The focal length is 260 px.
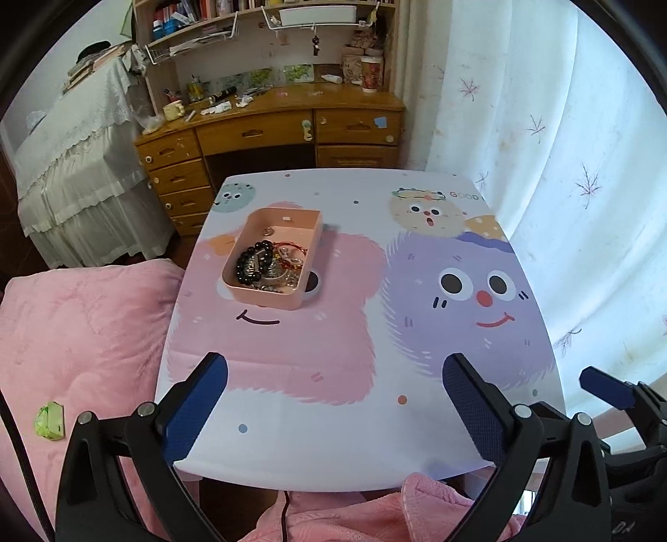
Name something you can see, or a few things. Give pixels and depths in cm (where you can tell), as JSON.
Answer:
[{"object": "small green packet", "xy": [50, 421]}, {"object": "pink quilt", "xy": [84, 334]}, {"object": "red cord bracelet", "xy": [294, 252]}, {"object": "pink open box", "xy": [250, 298], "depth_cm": 37.8}, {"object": "small cartoon-print table", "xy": [334, 438], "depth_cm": 28.1}, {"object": "black bead bracelet", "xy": [252, 263]}]

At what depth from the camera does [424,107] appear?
647mm

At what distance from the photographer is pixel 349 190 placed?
55.4 centimetres

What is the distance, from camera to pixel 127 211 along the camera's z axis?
96.4 centimetres

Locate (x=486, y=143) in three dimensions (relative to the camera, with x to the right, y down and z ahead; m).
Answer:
(0.394, -0.355, 0.494)

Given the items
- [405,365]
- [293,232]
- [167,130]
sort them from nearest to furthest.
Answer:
[405,365]
[293,232]
[167,130]

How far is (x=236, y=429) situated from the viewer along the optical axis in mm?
284

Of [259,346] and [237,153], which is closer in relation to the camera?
[259,346]

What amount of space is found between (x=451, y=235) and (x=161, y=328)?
2.365 feet

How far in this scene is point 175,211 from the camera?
3.791ft

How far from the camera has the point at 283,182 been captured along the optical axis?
578 millimetres

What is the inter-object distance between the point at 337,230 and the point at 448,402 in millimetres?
353

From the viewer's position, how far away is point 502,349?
13.19 inches

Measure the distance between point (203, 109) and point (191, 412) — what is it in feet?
4.242

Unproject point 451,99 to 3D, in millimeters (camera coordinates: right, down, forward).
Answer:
(308, -473, 480)

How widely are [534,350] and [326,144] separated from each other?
97.4 centimetres

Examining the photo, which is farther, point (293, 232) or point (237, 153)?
point (237, 153)

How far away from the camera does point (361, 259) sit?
0.439 m
